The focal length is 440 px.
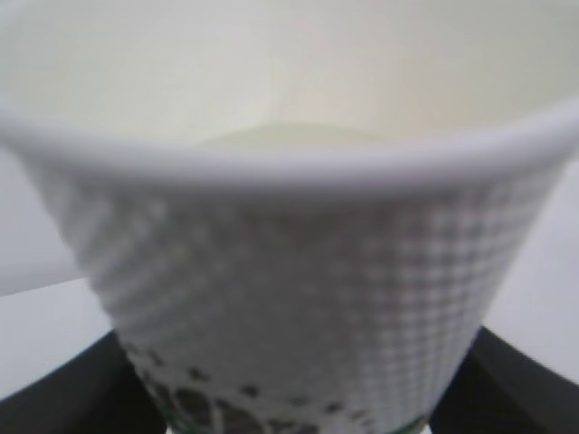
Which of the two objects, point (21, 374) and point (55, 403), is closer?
point (55, 403)

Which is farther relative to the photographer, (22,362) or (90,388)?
(22,362)

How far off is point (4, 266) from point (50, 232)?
0.04 metres

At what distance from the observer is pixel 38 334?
0.995 ft

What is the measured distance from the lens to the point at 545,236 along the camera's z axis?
404 millimetres

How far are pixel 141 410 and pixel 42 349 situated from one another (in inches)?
10.00

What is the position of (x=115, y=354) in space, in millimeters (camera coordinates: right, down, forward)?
(-31, 27, 81)

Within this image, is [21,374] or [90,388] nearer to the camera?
[90,388]

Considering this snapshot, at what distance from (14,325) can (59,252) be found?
0.203 ft

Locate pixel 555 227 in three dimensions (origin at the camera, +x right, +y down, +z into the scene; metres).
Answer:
(0.247, 0.023, 0.416)

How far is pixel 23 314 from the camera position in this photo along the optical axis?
1.043 ft

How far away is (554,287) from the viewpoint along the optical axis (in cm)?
34.8

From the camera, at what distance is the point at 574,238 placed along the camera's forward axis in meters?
0.40

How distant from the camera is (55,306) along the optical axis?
1.067 ft

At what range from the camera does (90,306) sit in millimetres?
325

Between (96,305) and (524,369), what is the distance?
0.31 m

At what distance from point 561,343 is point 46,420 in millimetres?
330

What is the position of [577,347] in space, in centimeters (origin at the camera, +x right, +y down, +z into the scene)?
(19.2, 9.7, 29.9)

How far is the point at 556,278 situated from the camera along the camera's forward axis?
0.36 metres

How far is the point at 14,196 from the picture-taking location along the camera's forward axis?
0.31 m
